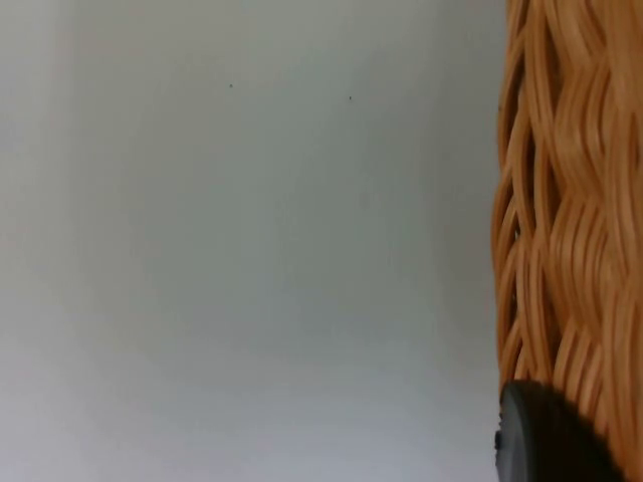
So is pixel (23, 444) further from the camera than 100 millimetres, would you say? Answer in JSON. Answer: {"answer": true}
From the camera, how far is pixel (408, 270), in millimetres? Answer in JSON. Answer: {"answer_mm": 296}
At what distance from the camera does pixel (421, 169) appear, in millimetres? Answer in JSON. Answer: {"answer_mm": 301}
